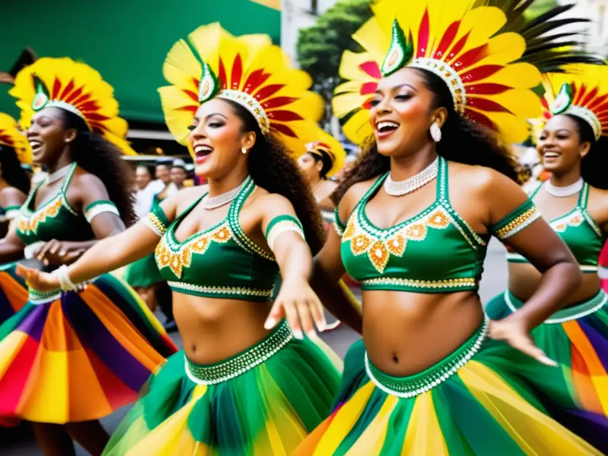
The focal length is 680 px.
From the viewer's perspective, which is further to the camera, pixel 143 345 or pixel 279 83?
pixel 143 345

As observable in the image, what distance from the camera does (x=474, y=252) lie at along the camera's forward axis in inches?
87.0

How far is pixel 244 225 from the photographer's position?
2641 millimetres

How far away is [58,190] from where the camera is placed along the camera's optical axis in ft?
12.8

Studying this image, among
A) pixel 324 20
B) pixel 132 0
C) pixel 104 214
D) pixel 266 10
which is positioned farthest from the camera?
pixel 324 20

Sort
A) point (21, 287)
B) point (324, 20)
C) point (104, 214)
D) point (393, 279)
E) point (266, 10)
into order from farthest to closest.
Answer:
1. point (324, 20)
2. point (266, 10)
3. point (21, 287)
4. point (104, 214)
5. point (393, 279)

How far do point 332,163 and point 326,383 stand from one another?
501 cm

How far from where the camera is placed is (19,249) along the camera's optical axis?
4.06 metres

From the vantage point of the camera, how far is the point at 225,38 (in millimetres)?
2879

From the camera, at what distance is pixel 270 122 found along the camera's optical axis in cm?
296

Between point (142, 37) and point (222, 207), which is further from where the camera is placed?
point (142, 37)

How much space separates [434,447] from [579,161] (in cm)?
257

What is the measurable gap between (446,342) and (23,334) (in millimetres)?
2323

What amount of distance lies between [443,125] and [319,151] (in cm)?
510

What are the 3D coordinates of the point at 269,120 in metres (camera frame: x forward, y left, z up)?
(2.94, 0.15, 0.47)

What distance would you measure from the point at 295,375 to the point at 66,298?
1.65m

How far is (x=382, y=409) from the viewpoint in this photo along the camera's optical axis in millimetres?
2219

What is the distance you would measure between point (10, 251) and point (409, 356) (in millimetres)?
2781

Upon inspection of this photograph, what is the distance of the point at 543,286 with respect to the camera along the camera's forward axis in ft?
7.00

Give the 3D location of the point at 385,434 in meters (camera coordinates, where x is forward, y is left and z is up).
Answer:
(2.11, -0.25, -0.64)

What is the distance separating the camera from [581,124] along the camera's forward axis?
3.98m

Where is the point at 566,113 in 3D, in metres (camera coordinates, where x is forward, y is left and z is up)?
(4.02, -1.55, 0.68)
